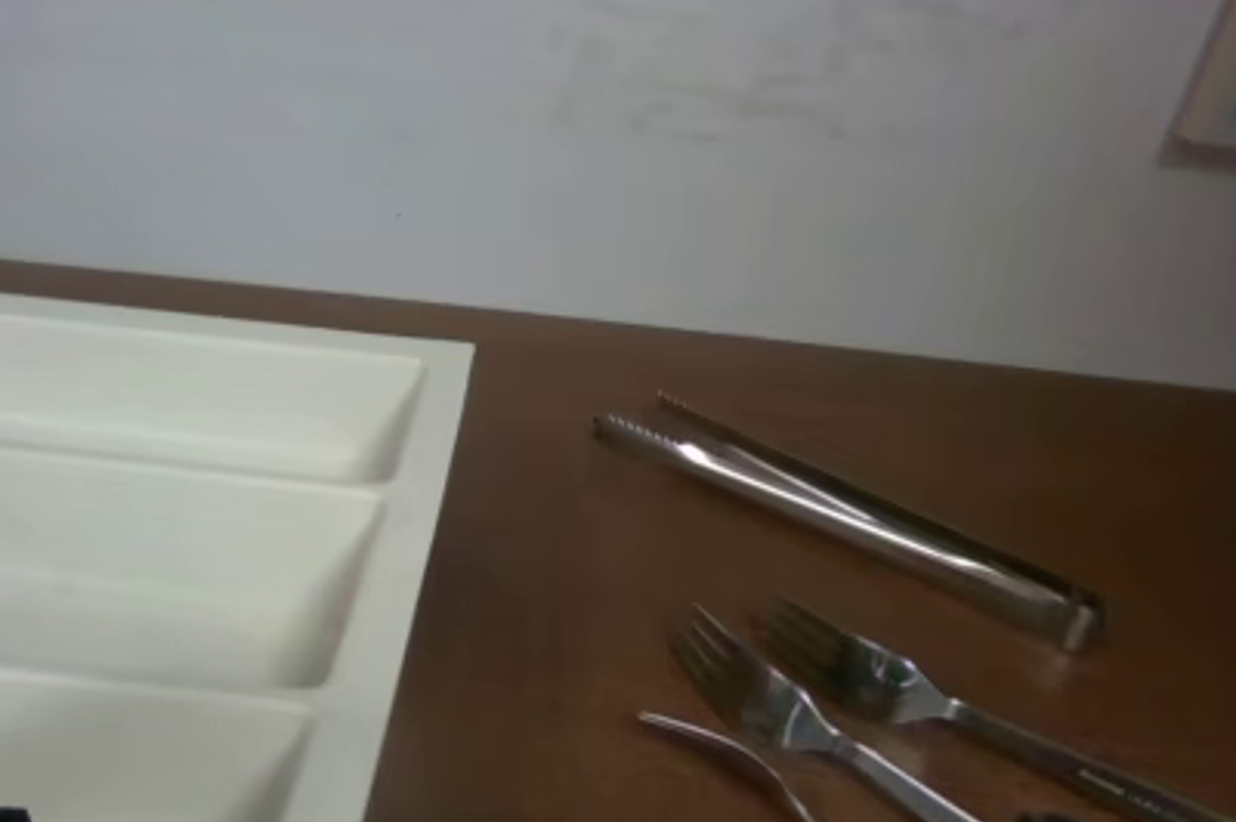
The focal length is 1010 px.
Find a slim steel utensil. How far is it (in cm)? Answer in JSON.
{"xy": [721, 455], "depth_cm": 47.0}
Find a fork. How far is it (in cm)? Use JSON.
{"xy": [866, 678], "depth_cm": 34.4}
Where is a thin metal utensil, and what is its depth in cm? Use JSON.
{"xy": [715, 743], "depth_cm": 32.3}
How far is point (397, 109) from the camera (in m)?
0.556
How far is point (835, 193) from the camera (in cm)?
56.8
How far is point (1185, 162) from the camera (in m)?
0.547
